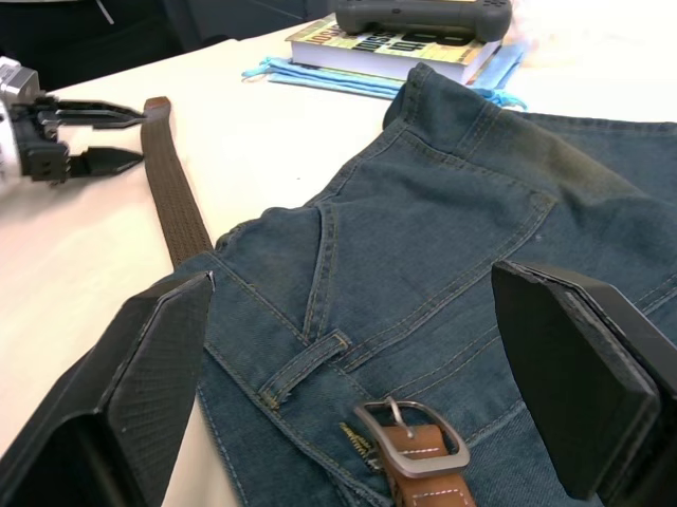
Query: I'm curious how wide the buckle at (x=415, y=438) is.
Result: ~4.0 cm
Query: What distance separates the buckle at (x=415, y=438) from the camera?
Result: ~16.8 cm
